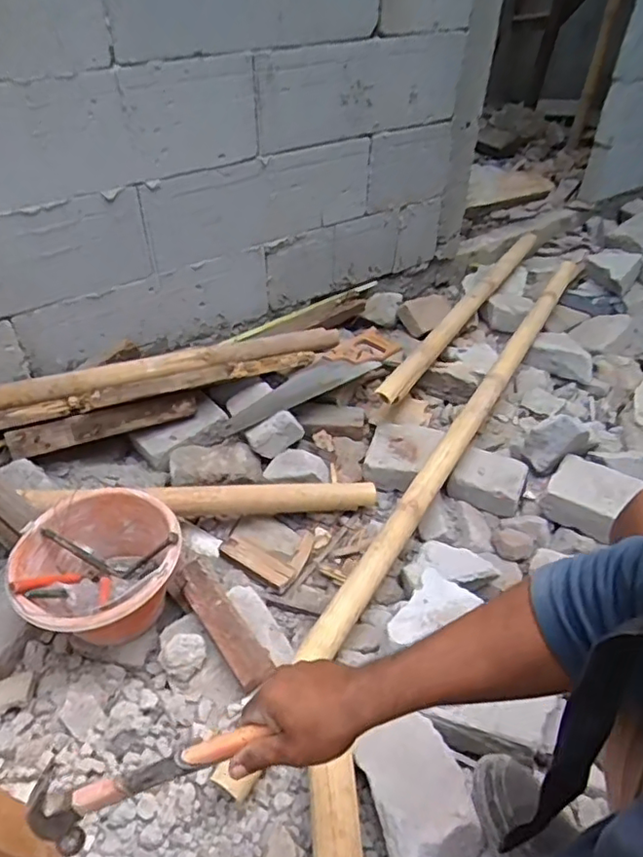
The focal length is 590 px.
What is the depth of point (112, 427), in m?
1.231
